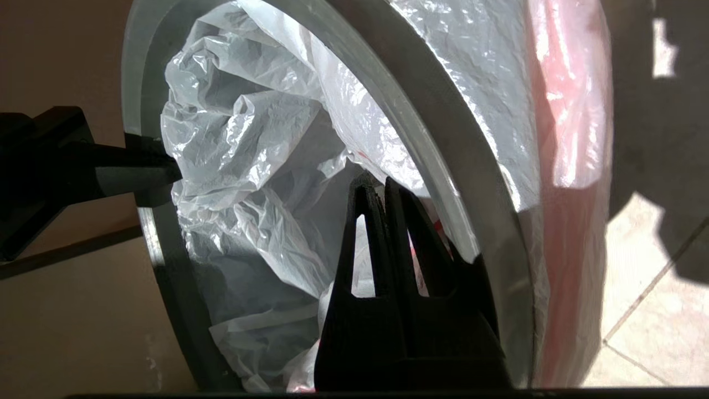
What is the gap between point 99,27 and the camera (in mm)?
491

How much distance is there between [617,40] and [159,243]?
38.0cm

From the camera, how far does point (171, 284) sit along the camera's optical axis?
0.297 metres

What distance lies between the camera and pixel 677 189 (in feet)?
0.820

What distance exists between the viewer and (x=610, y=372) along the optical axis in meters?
0.321

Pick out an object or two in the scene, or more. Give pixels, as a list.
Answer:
- hoop [427, 132]

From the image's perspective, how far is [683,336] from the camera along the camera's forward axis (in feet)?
0.903

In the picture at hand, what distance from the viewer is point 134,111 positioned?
249 mm

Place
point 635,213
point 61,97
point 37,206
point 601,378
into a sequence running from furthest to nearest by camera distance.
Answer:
point 61,97
point 601,378
point 635,213
point 37,206

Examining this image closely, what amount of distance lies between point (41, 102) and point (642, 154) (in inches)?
26.53

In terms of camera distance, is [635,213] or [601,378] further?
[601,378]

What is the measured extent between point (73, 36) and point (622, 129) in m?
0.635

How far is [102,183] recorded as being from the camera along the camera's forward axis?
0.252 meters

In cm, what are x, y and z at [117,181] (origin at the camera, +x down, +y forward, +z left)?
(-1.4, 25.7, 17.2)

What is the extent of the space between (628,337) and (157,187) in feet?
1.344

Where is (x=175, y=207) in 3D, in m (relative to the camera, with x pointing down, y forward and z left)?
(0.006, 0.297, 0.150)

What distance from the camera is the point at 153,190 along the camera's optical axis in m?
0.286
